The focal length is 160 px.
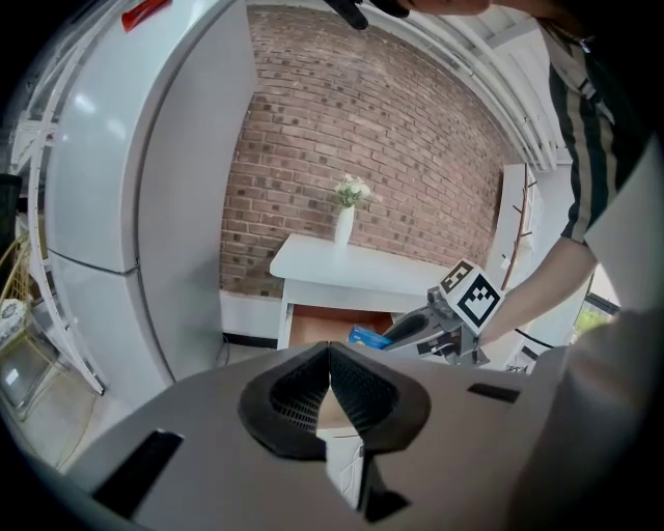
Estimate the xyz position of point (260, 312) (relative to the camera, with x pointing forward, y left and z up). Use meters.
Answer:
(0.871, 0.412, -0.281)

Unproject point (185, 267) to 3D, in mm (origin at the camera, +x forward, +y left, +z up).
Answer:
(413, 483, -5)

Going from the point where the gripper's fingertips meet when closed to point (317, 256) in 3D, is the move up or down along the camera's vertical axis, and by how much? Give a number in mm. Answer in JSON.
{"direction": "up", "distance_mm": 79}

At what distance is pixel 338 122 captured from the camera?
675mm

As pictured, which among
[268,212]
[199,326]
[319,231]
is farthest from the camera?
[319,231]

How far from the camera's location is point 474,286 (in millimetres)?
154

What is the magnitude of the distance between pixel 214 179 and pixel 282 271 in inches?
22.23

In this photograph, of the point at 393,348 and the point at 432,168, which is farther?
the point at 432,168

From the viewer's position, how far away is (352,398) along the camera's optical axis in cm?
7.8

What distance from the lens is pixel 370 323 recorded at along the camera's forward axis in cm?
51.2

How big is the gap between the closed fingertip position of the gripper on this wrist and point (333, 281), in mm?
151

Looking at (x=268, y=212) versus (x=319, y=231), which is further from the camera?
(x=319, y=231)

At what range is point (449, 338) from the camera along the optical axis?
0.176 meters

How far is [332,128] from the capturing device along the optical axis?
680 millimetres

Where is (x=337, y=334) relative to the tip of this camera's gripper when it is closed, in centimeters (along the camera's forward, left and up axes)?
(34.3, -1.5, -15.6)

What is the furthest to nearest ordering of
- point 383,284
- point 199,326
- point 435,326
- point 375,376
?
point 199,326 → point 383,284 → point 435,326 → point 375,376

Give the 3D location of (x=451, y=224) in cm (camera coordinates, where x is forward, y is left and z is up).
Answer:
(102.2, -94.6, 32.1)

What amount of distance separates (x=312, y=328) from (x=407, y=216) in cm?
88.2

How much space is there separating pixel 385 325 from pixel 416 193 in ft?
2.861

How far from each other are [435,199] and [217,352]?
1706 mm

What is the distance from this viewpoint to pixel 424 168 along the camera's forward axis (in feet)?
2.782

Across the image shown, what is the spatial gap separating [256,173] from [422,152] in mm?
1026

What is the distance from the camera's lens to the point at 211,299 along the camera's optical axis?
653mm

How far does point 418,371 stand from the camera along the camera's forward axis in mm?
60

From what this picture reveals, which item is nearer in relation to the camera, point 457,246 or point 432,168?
point 432,168

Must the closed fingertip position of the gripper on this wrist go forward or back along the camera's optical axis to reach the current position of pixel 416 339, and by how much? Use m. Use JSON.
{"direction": "forward", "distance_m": 0.083}

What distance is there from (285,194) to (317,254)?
0.468 meters
